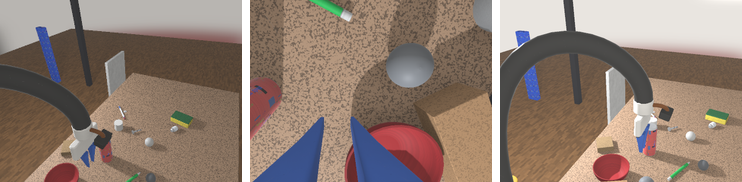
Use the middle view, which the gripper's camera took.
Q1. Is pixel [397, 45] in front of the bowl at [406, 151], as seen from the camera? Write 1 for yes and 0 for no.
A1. 1

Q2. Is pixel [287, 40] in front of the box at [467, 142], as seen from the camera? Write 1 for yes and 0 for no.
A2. 1

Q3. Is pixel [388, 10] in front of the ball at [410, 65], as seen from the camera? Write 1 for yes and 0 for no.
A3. 0

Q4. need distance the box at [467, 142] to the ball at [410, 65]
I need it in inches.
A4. 5.2 inches.

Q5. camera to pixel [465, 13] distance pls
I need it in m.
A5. 0.265 metres.

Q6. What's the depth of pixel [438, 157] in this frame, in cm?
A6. 26.0 centimetres.

